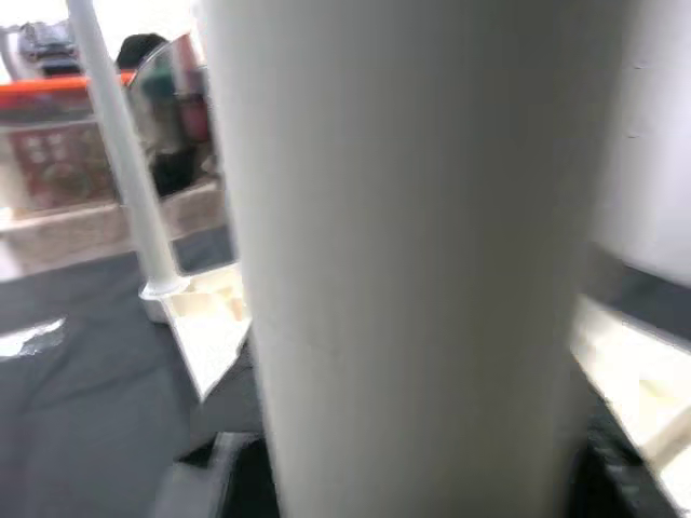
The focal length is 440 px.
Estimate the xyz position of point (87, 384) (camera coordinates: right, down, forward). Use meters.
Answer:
(-0.257, 0.130, 0.431)

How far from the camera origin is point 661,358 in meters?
0.35

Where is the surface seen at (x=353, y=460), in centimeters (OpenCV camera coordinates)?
(0.1, 2.9, 6.1)

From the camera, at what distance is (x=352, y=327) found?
53mm

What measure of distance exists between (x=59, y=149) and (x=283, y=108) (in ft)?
3.63

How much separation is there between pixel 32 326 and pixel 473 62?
645 mm

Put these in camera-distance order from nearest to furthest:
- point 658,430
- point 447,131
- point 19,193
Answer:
point 447,131 → point 658,430 → point 19,193

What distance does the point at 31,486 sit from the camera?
334mm

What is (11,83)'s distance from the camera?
89.4 cm

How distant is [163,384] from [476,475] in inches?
16.72

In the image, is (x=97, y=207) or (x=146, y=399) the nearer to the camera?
(x=146, y=399)

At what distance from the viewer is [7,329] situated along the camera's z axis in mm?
535

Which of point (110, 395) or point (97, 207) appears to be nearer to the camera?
point (110, 395)

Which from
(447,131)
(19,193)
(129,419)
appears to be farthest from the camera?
(19,193)

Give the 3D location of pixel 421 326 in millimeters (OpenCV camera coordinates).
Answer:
(9, 8, 51)

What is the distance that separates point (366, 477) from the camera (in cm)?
6.2

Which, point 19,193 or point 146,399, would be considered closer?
point 146,399

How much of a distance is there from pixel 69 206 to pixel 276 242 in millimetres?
1121

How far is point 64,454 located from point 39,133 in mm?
819

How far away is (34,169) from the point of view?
36.86 inches

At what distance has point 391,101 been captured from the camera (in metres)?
0.04

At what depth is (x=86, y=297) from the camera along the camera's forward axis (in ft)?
1.94
